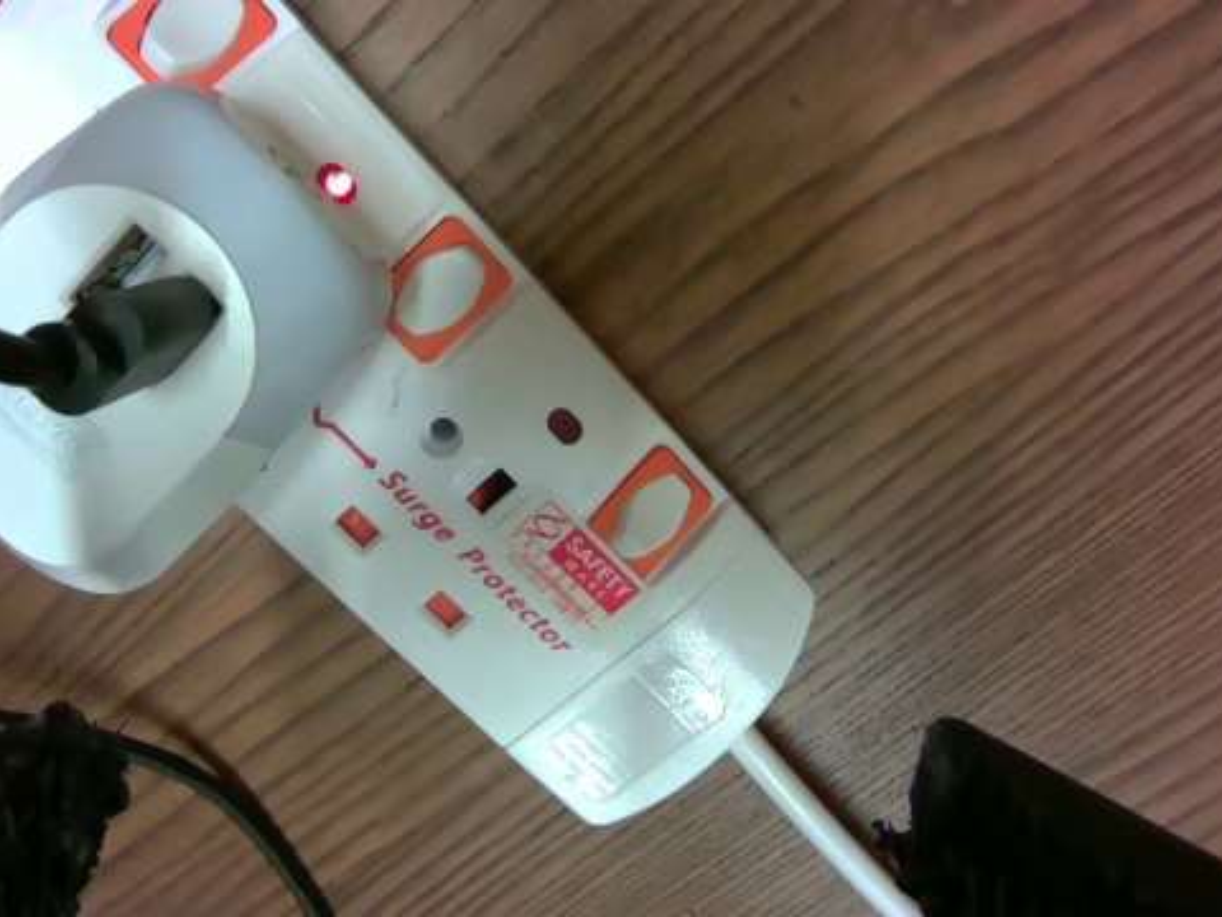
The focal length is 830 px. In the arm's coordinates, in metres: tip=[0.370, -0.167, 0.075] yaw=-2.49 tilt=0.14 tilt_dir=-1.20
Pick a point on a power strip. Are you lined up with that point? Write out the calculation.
Power strip: pixel (492, 500)
Going straight down, the gripper lands at: (506, 558)
Offset right in the image ≈ -0.003 m
Offset up in the image ≈ 0.011 m
Image right, in the arm's axes = (cos(yaw), sin(yaw)) = (cos(-2.49), sin(-2.49)) = (-0.795, -0.606)
Image up, in the arm's axes = (-sin(yaw), cos(yaw)) = (0.606, -0.795)
Move = offset right · image right + offset up · image up = -0.003 · (-0.795, -0.606) + 0.011 · (0.606, -0.795) = (0.009, -0.007) m
Goal = tip + move = (0.370, -0.167) + (0.009, -0.007) = (0.379, -0.174) m
Length of the move = √(0.009² + (-0.007)²) = 0.011 m
Lined up (within 0.02 m)? 0.011 < 0.02, so yes
